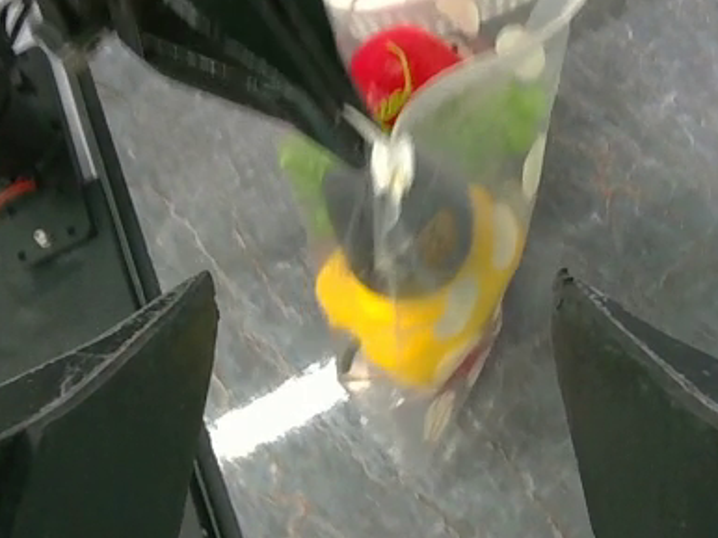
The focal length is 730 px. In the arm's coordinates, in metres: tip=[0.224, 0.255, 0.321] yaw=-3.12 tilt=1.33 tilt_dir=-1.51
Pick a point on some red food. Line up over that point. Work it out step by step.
Red food: pixel (393, 82)
Where the gripper would land: (476, 466)
Offset right in the picture ≈ -0.026 m
Offset up in the picture ≈ 0.180 m
Picture right, in the arm's axes = (cos(yaw), sin(yaw)) = (cos(-3.12), sin(-3.12)) = (-1.000, -0.022)
Picture up, in the arm's axes = (-sin(yaw), cos(yaw)) = (0.022, -1.000)
Move = offset right * picture right + offset up * picture up = -0.026 * (-1.000, -0.022) + 0.180 * (0.022, -1.000) = (0.030, -0.179) m
Goal = tip + move = (0.224, 0.255) + (0.030, -0.179) = (0.254, 0.076) m
Distance to move = sqrt(0.030^2 + (-0.179)^2) = 0.181 m
Lined up to begin with (within 0.02 m)? 0.181 >= 0.02, so no
